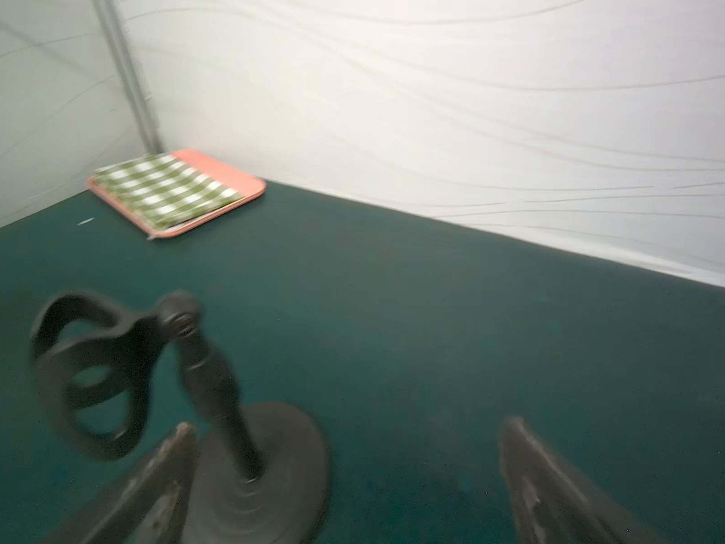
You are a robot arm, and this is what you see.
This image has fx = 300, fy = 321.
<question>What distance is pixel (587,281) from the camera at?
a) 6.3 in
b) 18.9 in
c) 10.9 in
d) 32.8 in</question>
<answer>b</answer>
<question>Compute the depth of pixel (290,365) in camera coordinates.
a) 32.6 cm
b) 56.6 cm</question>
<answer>a</answer>
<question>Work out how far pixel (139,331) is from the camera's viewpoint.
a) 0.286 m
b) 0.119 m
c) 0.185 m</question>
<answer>b</answer>
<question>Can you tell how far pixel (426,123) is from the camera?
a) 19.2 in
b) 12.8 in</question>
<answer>a</answer>
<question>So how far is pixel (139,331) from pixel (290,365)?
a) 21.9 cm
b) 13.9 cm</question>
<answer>a</answer>
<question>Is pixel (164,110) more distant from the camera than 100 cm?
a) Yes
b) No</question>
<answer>b</answer>
